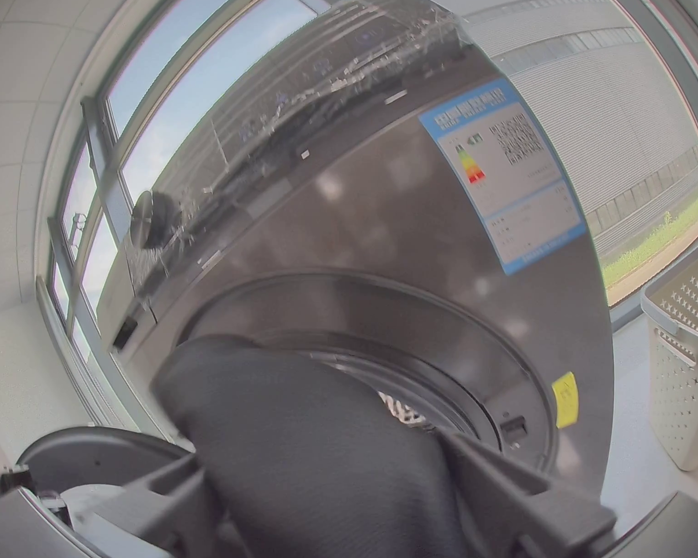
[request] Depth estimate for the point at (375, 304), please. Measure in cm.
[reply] 16.2
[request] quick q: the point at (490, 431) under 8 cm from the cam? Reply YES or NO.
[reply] NO
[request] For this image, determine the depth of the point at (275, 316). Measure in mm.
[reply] 186
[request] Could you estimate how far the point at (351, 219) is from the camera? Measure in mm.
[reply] 150
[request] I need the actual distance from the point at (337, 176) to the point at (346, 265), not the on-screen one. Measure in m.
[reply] 0.058
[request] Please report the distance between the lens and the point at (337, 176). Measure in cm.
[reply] 14.5
